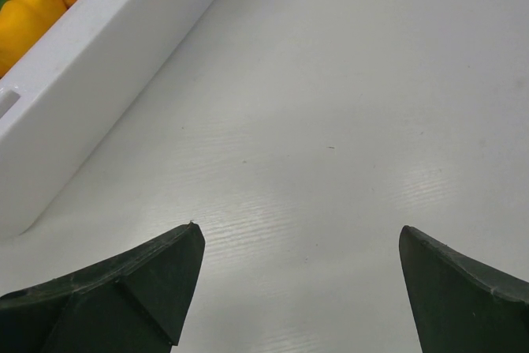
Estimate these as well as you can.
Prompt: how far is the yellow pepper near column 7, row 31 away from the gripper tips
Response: My estimate: 24.9 cm.

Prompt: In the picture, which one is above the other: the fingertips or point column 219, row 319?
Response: The fingertips appear above point column 219, row 319 in the picture.

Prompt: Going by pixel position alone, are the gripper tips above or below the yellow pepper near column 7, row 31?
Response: In the picture, the gripper tips are below the yellow pepper near column 7, row 31.

